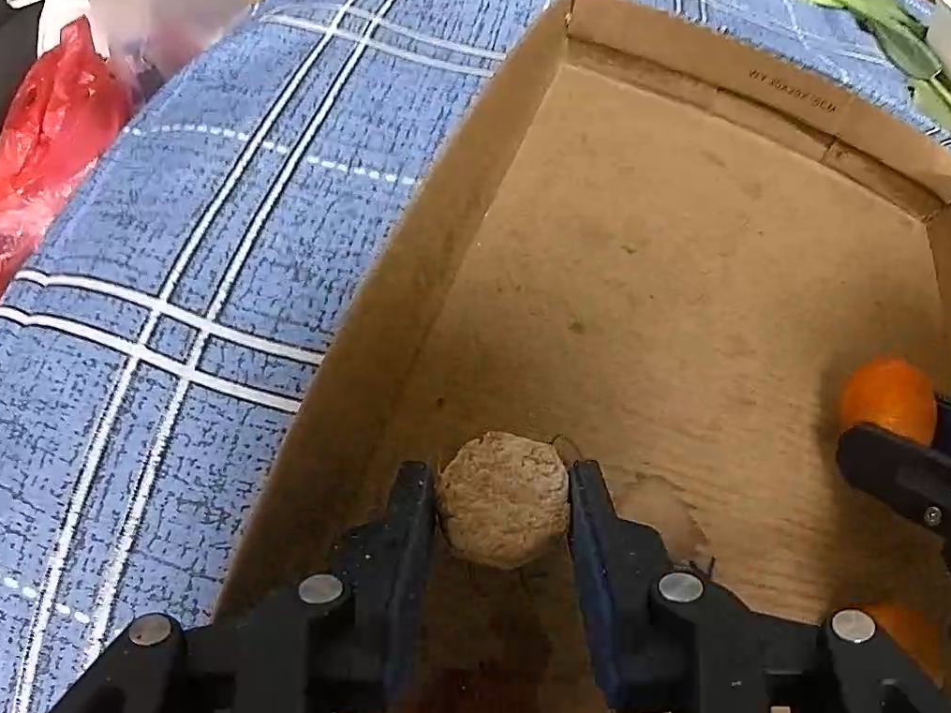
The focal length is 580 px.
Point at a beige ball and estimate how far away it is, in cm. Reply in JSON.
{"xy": [505, 509], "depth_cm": 10.9}
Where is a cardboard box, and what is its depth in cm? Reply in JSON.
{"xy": [661, 239], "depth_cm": 18.4}
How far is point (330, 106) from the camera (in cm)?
19.4
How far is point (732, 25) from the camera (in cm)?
28.2
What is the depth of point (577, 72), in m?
0.229
